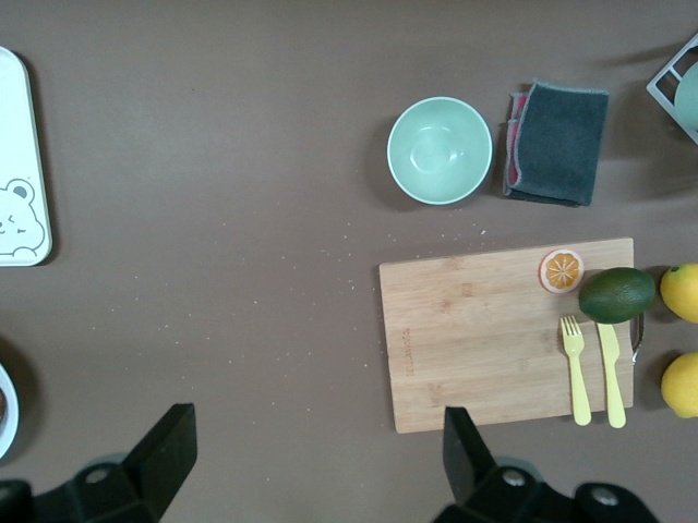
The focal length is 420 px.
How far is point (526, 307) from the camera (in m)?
0.55
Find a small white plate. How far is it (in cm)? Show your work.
Position in the image: (25, 231)
Edges: (25, 69), (25, 265)
Apparent size = 265 - 69 = 196 px
Real size ~ 24.6 cm
Depth = focal length * real size / apparent size = 420 * 24.6 / 196 = 52.7 cm
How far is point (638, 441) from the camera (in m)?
0.60
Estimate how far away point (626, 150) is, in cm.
53.3
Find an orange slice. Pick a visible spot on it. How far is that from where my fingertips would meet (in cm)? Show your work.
Where the fingertips would meet: at (323, 416), depth ~ 16.4 cm
Orange slice: at (561, 271), depth ~ 54.1 cm
Forward = object depth - fingertip depth = 54.1 - 16.4 = 37.7 cm
Right of the fingertips ~ 28.0 cm
Down from the fingertips ~ -4.9 cm
Distance = sqrt(forward**2 + right**2 + down**2) = sqrt(37.7**2 + 28.0**2 + (-4.9)**2) = 47.2 cm
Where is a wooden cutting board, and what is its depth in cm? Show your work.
Position in the image: (473, 335)
Edges: (504, 251), (523, 418)
Apparent size = sqrt((523 - 504)**2 + (418 - 251)**2) = 168 px
Real size ~ 23.5 cm
Depth = focal length * real size / apparent size = 420 * 23.5 / 168 = 58.8 cm
